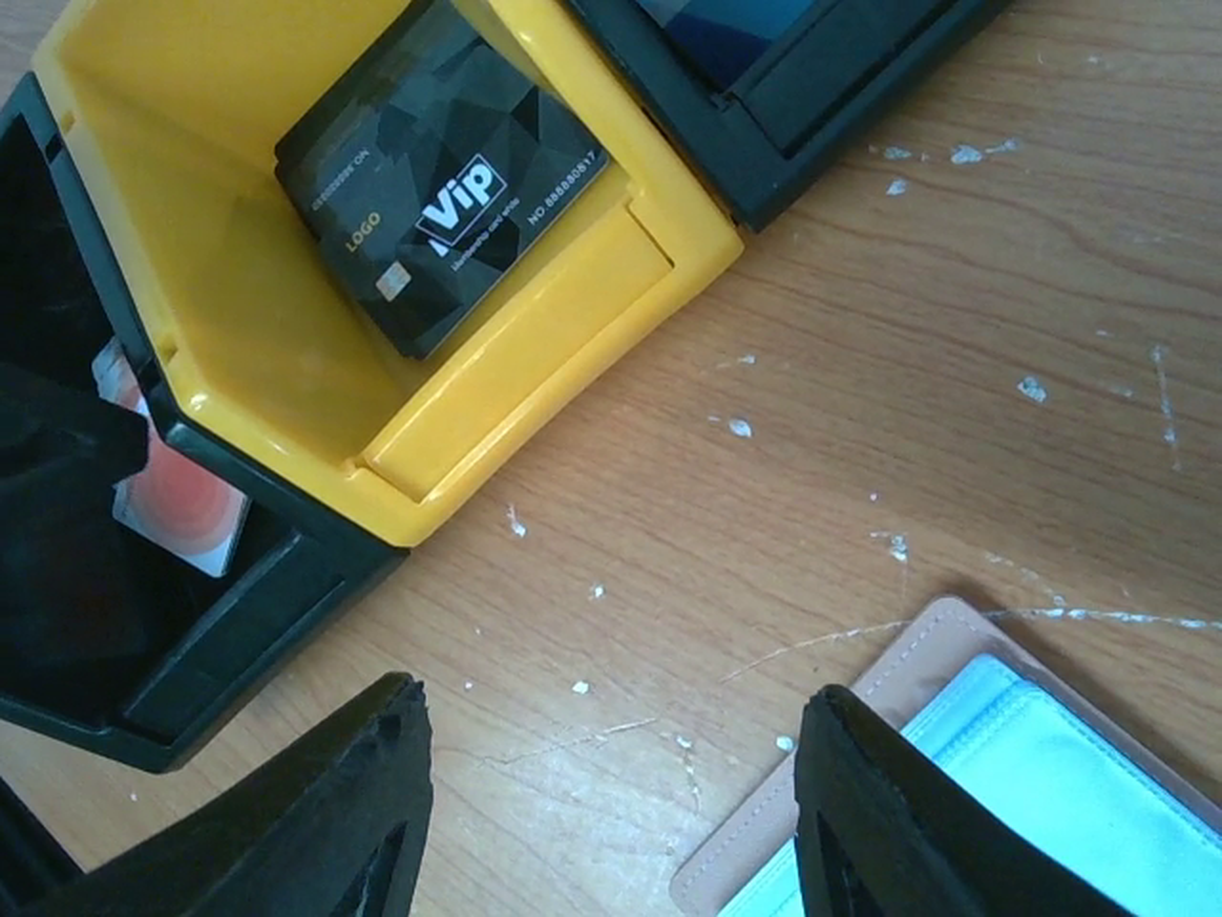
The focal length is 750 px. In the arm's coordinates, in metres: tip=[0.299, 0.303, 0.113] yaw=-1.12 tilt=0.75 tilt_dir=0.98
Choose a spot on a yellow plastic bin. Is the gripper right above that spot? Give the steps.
Yellow plastic bin: pixel (176, 96)
Going straight down, the gripper lands at: (798, 637)
Gap right in the image ≈ -0.180 m
Gap up in the image ≈ 0.169 m
Image right, in the arm's axes = (cos(yaw), sin(yaw)) = (cos(-1.12), sin(-1.12)) = (0.436, -0.900)
Image up, in the arm's axes = (-sin(yaw), cos(yaw)) = (0.900, 0.436)
Move = gap right × image right + gap up × image up = -0.180 × (0.436, -0.900) + 0.169 × (0.900, 0.436) = (0.074, 0.236) m
Target = tip + move = (0.299, 0.303) + (0.074, 0.236) = (0.373, 0.539) m
Length of the move = √(0.074² + 0.236²) = 0.247 m
Lined up (within 0.02 m)? 0.247 ≥ 0.02, so no
